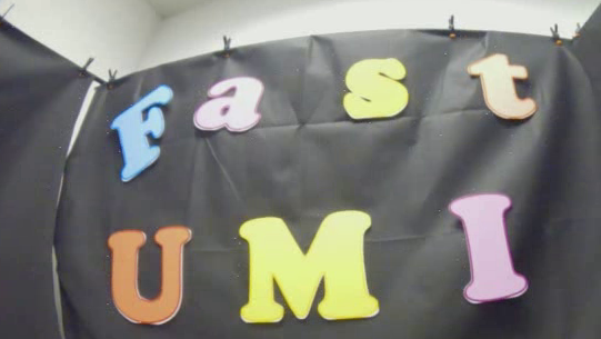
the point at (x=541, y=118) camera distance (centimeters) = 86.8
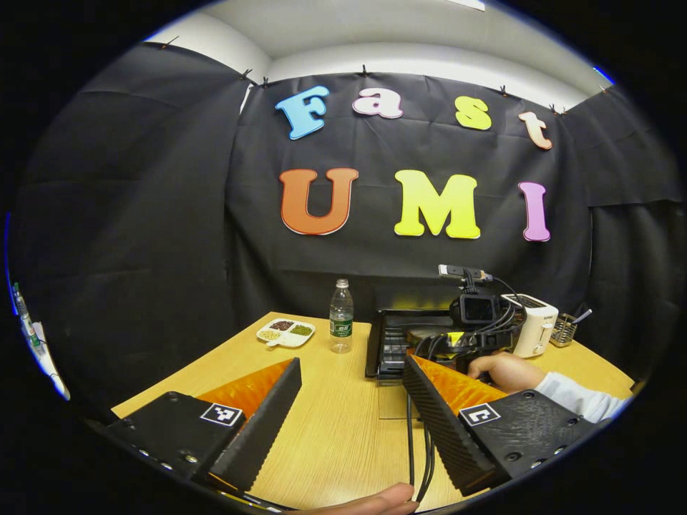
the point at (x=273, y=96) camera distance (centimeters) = 79.2
